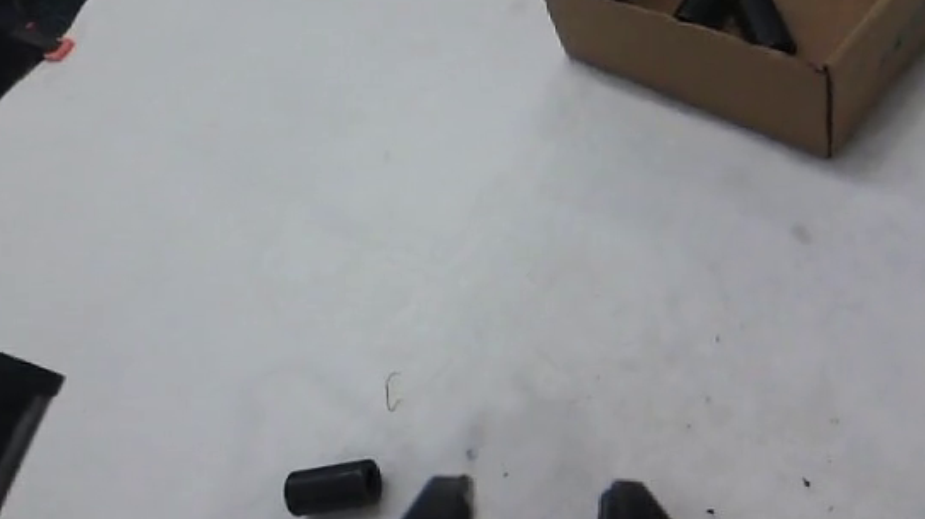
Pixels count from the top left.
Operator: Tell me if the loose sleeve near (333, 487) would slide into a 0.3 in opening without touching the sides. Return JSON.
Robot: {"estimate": false}
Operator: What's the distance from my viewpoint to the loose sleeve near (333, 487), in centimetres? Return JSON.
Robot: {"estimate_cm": 32.5}
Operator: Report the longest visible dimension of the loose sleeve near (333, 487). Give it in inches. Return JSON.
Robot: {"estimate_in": 1.5}
